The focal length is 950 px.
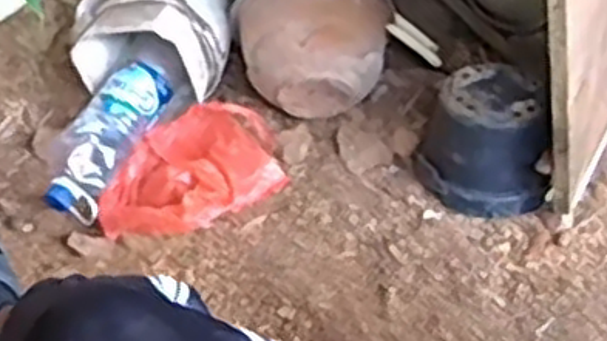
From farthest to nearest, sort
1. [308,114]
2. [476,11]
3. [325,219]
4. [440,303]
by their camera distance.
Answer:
[476,11] → [308,114] → [325,219] → [440,303]

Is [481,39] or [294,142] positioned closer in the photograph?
[294,142]

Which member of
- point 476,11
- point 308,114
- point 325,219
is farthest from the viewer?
point 476,11

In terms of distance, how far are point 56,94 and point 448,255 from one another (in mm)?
614

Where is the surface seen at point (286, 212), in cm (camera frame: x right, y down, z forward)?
(-2.1, 5.2, 119.8)

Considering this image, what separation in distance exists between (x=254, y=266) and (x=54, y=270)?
0.241 metres

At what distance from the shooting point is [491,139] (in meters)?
1.119

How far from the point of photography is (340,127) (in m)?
1.288

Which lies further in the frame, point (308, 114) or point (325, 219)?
point (308, 114)

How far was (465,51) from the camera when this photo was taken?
1.441 m

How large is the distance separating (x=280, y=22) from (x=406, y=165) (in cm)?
24.5

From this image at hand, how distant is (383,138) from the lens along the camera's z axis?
1.274 meters

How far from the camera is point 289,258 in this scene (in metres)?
1.145

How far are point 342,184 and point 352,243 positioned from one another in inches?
3.78

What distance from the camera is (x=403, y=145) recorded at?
4.111ft

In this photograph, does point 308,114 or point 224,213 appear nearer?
point 224,213

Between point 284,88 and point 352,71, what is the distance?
94 mm

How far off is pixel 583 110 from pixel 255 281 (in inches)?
16.89

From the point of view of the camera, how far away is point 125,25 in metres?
1.252

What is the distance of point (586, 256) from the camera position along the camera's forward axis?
43.36 inches

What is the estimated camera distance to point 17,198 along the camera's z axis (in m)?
1.238

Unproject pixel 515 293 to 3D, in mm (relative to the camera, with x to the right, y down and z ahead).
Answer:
(242, 142, 1070)

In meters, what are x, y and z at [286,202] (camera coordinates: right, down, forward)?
(-0.021, 0.041, 1.212)
